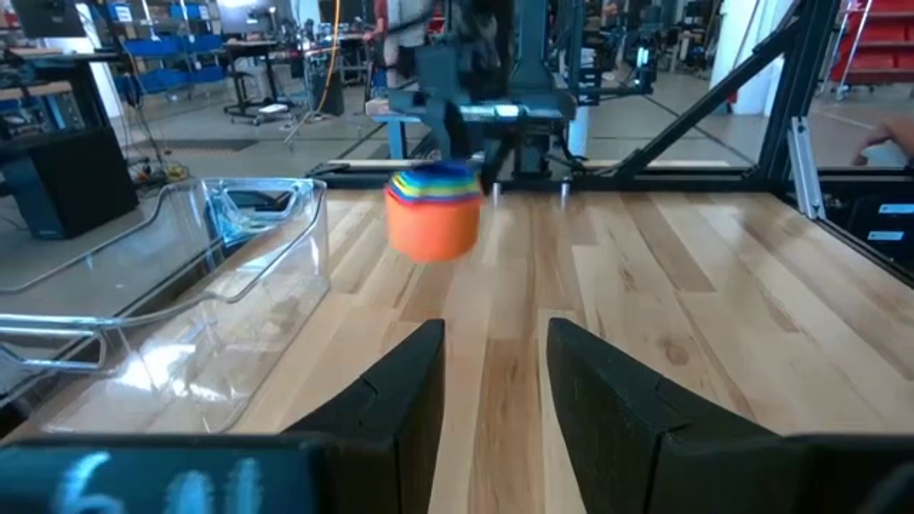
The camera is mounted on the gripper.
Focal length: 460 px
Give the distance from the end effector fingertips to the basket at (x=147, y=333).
~25.3 cm.
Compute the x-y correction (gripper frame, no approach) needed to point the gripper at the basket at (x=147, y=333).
Left: 19.5 cm / down: 7.7 cm.
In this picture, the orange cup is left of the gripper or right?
Left.
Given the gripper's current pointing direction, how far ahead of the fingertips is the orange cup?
~27.2 cm.
